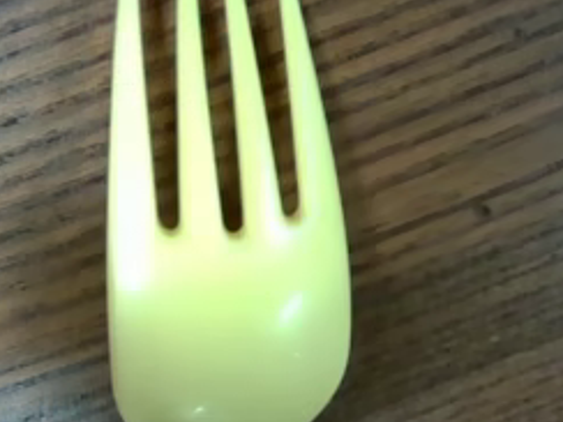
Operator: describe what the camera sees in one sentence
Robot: A close-up of a pale yellow-green fork with four tines lying on a dark brown wood-grain surface, with its tine tips and handle out of frame.
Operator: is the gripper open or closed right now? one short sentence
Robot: The gripper isn't visible in this picture, so I can't tell.
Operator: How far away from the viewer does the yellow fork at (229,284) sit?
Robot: 3.2 inches
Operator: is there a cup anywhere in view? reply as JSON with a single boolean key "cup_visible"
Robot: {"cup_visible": false}
